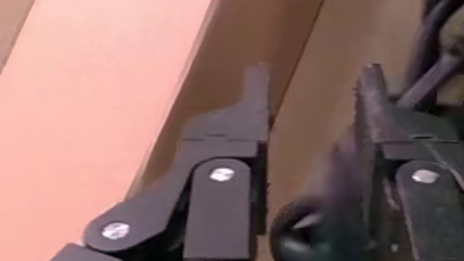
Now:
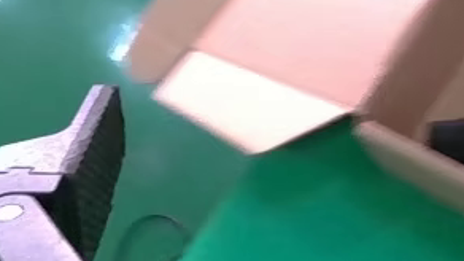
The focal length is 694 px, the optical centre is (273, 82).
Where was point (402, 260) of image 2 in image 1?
out of view
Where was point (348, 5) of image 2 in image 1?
[73, 156]
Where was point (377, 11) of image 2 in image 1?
[100, 171]
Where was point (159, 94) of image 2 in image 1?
out of view
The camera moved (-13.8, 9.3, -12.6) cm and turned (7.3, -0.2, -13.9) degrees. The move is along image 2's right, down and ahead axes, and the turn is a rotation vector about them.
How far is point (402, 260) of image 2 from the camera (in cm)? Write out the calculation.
Match in image 1: out of view, so can't triangulate
Estimated depth: about 35.1 cm
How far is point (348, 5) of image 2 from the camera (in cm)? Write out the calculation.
Match in image 1: (73, 156)
Lens distortion: small
With the camera's turn undone = (73, 156) rotated by (-7.3, 0.2, 13.9) degrees = (49, 195)
Shift in x = 49 - 348 = -299 px
Pixels from centre = 49 - 273 = -224 px
Depth = (focal length * move right - pixels from centre * move ahead) / shift = (694 * (-13.8) - (-224) * (-12.6)) / (-299) = (-9577.2 - 2822.4) / (-299) = -12399.6 / (-299) = 41.5 cm
